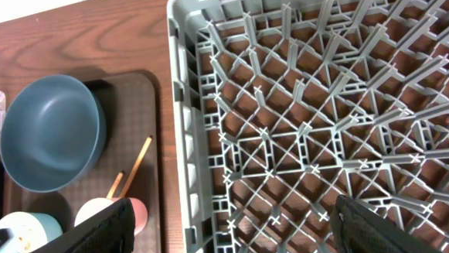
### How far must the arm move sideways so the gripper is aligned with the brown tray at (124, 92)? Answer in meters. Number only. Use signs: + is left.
+0.195

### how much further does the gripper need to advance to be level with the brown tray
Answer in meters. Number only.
0.372

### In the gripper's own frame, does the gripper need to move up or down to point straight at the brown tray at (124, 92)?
down

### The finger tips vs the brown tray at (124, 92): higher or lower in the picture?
lower

